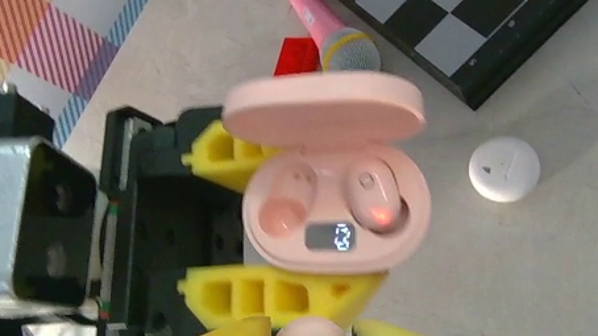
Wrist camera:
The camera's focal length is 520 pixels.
A gripper closing on the pink earbud seen at (373, 195) needs an opening of about 15 millimeters.
The camera sees the pink earbud seen at (373, 195) at a depth of 151 millimeters.
Taking its longest dimension, the pink earbud seen at (373, 195) measures about 22 millimeters.
For the pink case seen at (332, 119), the width is 53 millimeters.
Between the pink earbud seen at (373, 195) and the pink case seen at (332, 119), the distance is 26 millimeters.
